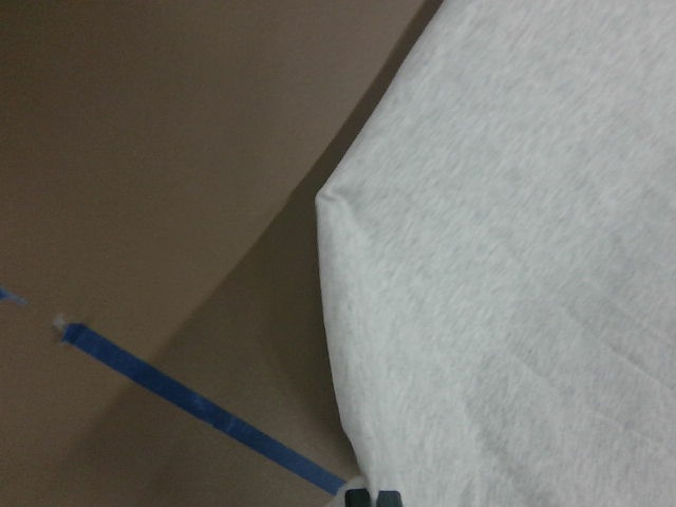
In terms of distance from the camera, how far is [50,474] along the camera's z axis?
22.5cm

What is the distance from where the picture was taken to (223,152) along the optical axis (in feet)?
0.730

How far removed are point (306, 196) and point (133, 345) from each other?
0.106m

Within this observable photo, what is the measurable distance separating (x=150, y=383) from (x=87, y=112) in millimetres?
124

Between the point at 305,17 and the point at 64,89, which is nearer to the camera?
the point at 64,89

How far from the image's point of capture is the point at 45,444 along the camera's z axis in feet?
0.728

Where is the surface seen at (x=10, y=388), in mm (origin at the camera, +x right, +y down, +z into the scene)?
(-143, 58, 213)

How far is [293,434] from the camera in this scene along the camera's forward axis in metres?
0.255

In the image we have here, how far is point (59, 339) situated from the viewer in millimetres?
216

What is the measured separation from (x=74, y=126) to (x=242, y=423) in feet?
0.514

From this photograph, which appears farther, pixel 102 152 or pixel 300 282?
pixel 300 282

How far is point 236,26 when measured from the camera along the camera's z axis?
0.215 m

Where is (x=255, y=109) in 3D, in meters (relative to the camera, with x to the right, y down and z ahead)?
(-0.038, -0.067, 0.224)

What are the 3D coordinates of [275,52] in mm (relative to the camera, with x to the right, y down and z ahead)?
(-29, -92, 222)

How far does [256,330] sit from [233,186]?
0.070 meters

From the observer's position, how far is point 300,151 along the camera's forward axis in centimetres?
23.2

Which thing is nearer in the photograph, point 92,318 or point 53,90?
point 53,90

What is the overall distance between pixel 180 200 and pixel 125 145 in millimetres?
32

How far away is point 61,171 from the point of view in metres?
0.205

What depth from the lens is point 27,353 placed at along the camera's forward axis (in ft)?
0.698

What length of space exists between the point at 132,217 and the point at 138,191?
12 mm
